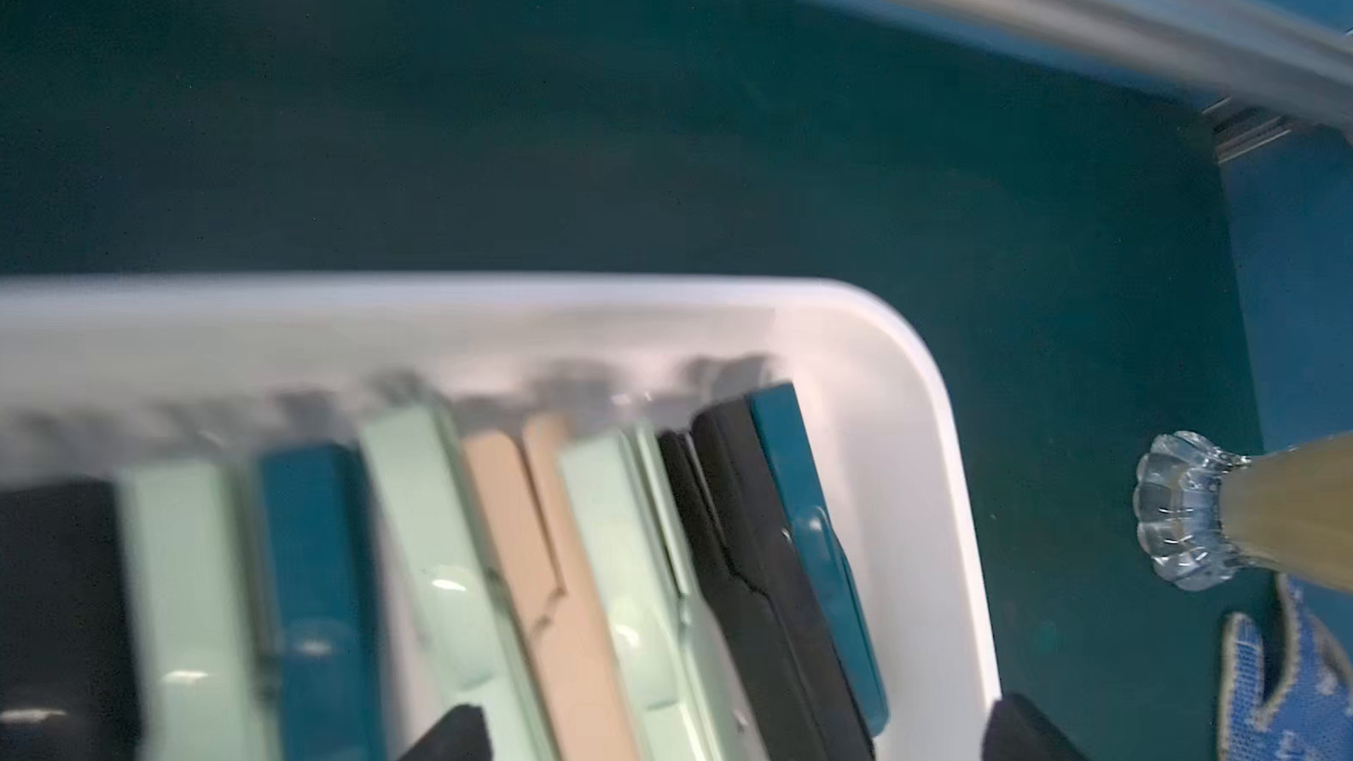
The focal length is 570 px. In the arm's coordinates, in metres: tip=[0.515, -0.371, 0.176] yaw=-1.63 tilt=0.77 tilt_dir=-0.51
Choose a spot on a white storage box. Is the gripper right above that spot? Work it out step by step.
White storage box: at (618, 349)
Spot straight below the gripper: (614, 594)
Error right in the image ~ -0.003 m
Error up in the image ~ 0.074 m
Image right, in the arm's axes = (cos(yaw), sin(yaw)) = (cos(-1.63), sin(-1.63)) = (-0.059, -0.998)
Image up, in the arm's axes = (-sin(yaw), cos(yaw)) = (0.998, -0.059)
Move = error right * image right + error up * image up = -0.003 * (-0.059, -0.998) + 0.074 * (0.998, -0.059) = (0.074, -0.001) m
Target = tip + move = (0.515, -0.371) + (0.074, -0.001) = (0.589, -0.372) m
Distance to move = sqrt(0.074**2 + (-0.001)**2) = 0.074 m
Lined up (within 0.02 m)? 0.074 >= 0.02, so no
